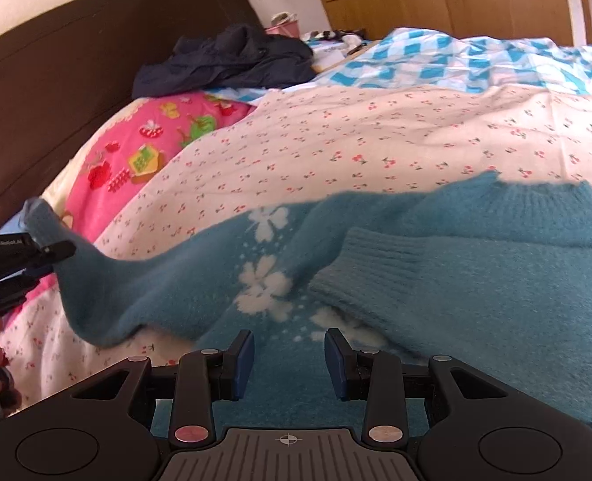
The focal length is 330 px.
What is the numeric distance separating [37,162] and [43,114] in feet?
0.434

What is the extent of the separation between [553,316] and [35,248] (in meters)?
0.372

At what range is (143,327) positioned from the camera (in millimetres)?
262

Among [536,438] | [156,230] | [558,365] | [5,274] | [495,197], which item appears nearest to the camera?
[536,438]

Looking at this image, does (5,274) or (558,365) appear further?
(5,274)

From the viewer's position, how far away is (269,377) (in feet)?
0.631

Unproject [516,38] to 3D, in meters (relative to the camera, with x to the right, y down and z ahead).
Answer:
(1.337, -1.248, 1.390)

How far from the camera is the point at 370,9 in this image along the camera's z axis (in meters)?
1.772

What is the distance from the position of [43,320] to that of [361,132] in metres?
0.499

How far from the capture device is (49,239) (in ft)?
0.718

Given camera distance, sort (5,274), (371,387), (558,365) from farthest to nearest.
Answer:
(5,274)
(558,365)
(371,387)

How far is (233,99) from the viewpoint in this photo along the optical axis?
724 mm

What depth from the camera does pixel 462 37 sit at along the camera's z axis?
159.1cm

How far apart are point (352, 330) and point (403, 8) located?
2.223 m

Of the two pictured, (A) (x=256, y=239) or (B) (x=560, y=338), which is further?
(A) (x=256, y=239)

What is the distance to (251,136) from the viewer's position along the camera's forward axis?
1.786 ft

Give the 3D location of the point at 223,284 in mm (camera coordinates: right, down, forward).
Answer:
(-57, 35, 257)

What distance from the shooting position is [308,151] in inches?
16.38

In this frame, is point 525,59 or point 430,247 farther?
point 525,59

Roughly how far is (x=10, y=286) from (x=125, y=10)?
1021mm

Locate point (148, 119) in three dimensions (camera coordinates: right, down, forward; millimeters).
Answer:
(-294, -246, 586)

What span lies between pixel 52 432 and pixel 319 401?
0.499ft

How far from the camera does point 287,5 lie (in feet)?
5.266
